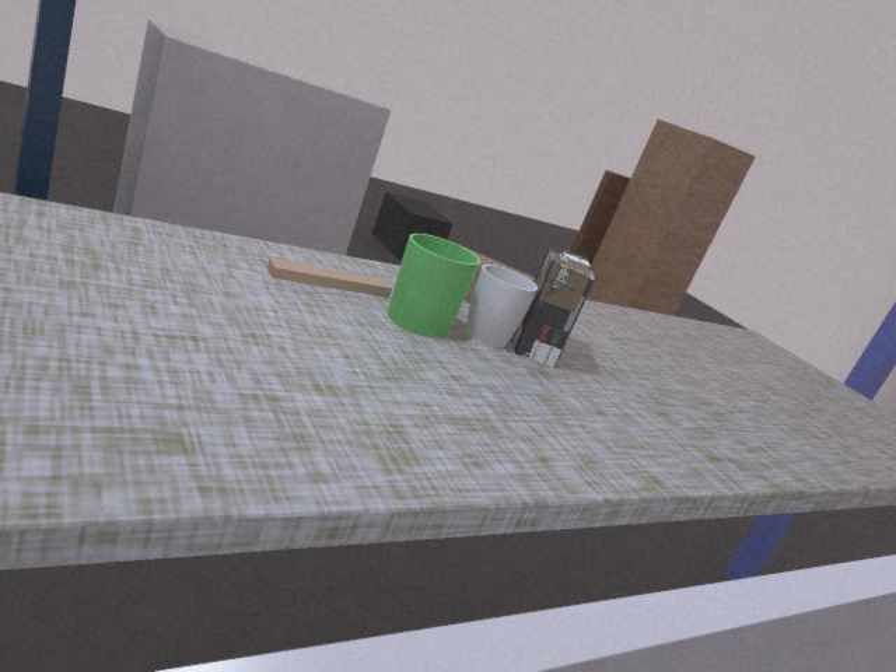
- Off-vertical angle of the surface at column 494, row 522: 0°
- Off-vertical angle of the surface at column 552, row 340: 0°
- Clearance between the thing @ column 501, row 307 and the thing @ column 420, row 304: 14 millimeters
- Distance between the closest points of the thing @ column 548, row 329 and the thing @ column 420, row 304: 79 millimeters
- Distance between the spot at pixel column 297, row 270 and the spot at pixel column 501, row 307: 233 millimeters
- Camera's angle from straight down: 70°
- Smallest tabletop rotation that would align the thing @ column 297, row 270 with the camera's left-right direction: 26°
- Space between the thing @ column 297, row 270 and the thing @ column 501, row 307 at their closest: 96 millimeters
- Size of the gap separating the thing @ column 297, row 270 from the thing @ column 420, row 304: 25 millimeters
